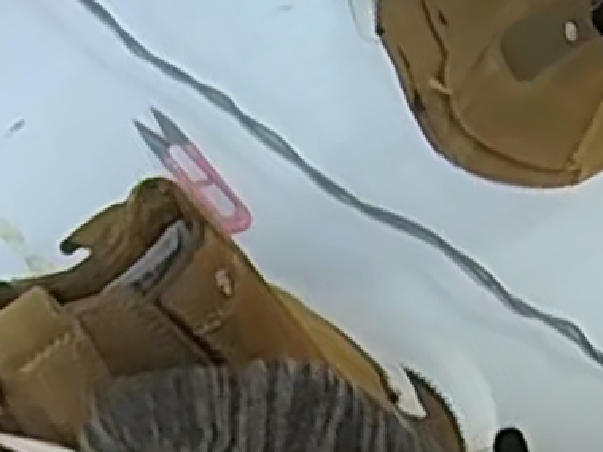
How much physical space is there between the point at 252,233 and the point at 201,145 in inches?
2.74

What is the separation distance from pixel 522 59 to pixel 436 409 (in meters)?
0.203

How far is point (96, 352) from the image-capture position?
350 millimetres

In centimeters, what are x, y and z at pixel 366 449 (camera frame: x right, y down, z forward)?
(1.6, 5.6, 28.8)

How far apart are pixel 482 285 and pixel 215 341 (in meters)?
0.359

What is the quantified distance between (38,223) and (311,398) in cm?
45.1

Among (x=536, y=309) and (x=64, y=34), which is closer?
(x=536, y=309)

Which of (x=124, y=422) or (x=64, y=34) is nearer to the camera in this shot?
(x=124, y=422)

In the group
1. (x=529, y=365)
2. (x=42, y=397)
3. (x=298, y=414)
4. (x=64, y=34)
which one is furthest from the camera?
(x=64, y=34)

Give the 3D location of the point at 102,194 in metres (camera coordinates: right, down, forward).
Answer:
(-0.126, -0.020, 0.718)

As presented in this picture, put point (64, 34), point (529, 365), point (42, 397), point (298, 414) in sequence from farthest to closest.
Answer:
point (64, 34)
point (529, 365)
point (42, 397)
point (298, 414)

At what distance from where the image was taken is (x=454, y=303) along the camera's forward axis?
0.691 metres

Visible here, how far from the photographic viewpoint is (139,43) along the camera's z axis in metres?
0.755

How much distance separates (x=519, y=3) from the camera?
2.299 feet

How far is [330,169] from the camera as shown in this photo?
72.3 centimetres

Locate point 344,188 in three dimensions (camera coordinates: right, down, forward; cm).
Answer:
(2.7, -2.4, 71.8)

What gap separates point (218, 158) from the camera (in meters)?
0.729

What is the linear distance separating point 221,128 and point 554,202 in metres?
0.219

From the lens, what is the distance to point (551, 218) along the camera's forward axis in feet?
2.364

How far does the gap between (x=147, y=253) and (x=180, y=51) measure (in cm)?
37.6

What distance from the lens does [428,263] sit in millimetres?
696

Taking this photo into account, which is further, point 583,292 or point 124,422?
point 583,292

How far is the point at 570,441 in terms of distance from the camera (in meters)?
0.682
